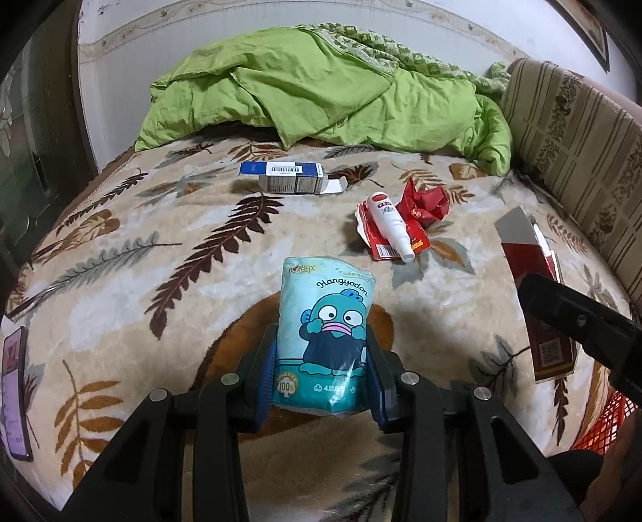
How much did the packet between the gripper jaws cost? I can't tell its price from a photo.
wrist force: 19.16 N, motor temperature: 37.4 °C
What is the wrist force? The wrist force is 19.16 N.
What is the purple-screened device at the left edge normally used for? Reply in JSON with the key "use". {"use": "making calls and sending messages"}
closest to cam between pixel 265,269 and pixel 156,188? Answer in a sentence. The closer one is pixel 265,269.
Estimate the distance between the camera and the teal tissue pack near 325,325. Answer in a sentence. The teal tissue pack near 325,325 sits about 3.9 inches away.
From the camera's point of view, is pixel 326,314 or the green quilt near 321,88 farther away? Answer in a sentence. The green quilt near 321,88 sits farther back.
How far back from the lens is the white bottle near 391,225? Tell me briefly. About 10.0 inches from the camera.
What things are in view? I can see a green quilt, a leaf-patterned bed cover, a striped cushion, a teal cartoon packet, a small white bottle, a blue and white box, a dark red box, red wrappers, a phone and a black gripper.
